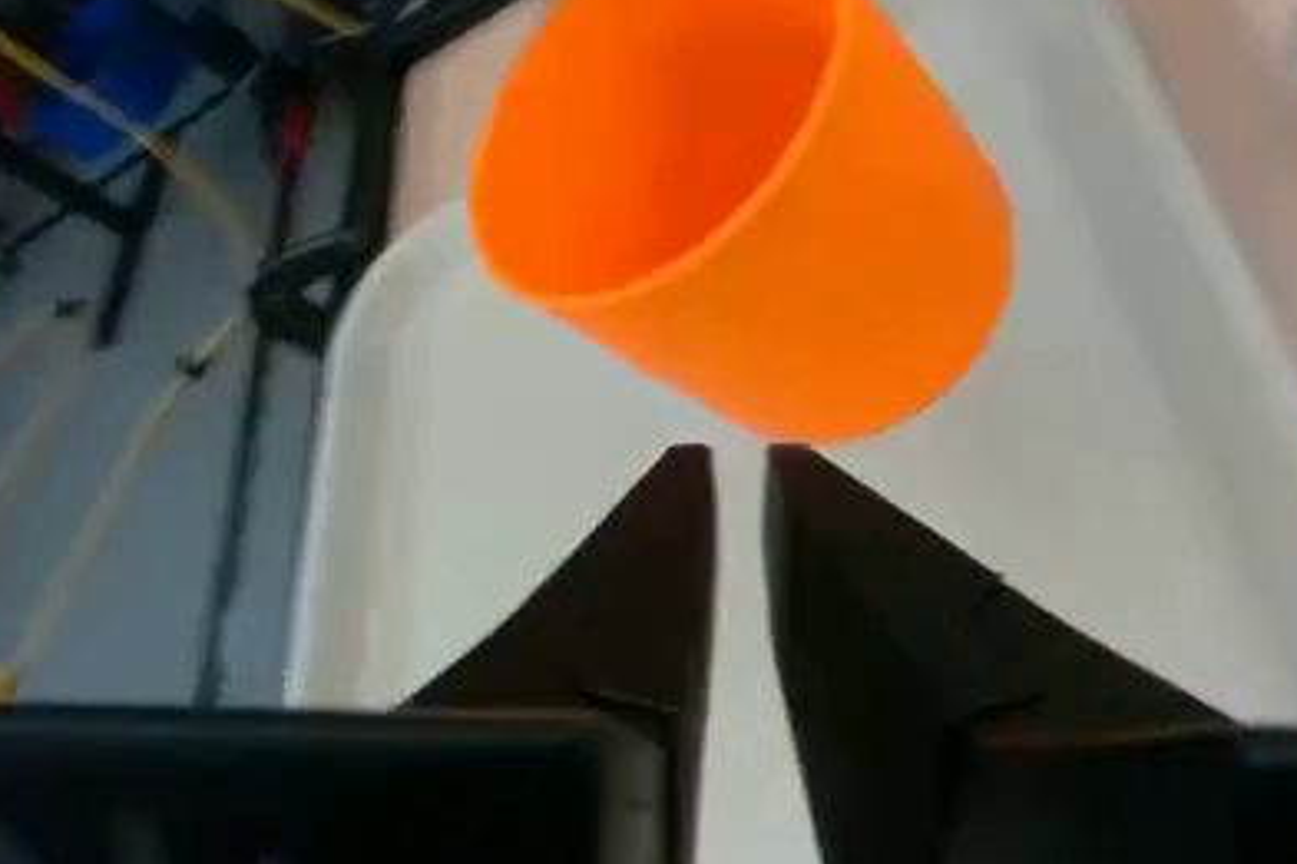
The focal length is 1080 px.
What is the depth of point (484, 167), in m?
0.212
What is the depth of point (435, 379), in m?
0.466
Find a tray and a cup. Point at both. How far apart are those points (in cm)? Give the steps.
Tray: pixel (1123, 465), depth ~ 28.5 cm
Cup: pixel (719, 74), depth ~ 24.1 cm
Difference across the image ~ 14.6 cm
Depth difference = 28.5 - 24.1 = 4.4 cm
Total distance = sqrt(difference across the image**2 + depth difference**2) = sqrt(14.6**2 + 4.4**2) = 15.2 cm
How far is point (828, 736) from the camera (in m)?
0.082
